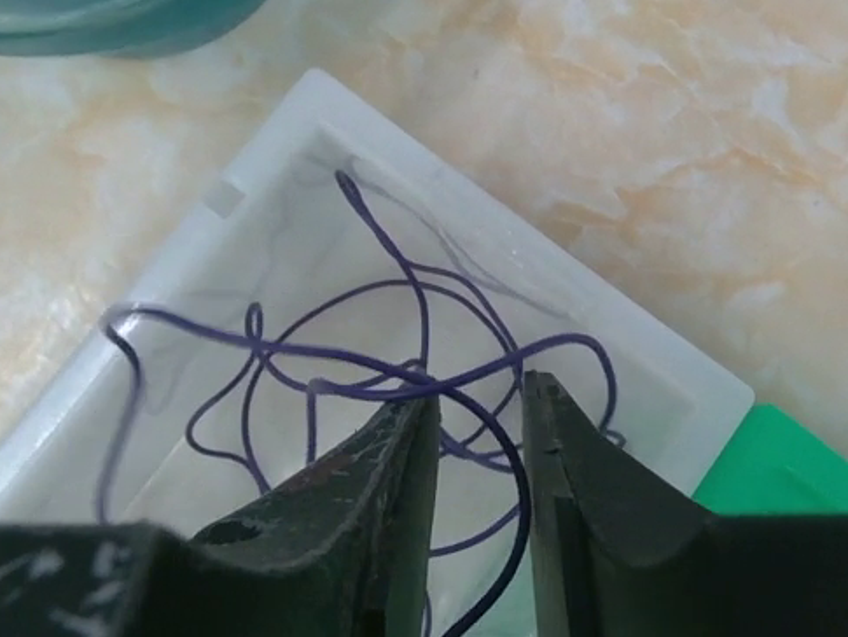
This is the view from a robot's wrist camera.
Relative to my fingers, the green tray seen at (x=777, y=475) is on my right.
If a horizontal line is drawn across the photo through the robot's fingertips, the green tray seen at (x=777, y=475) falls below it.
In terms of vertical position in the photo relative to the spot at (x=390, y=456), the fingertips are further up.
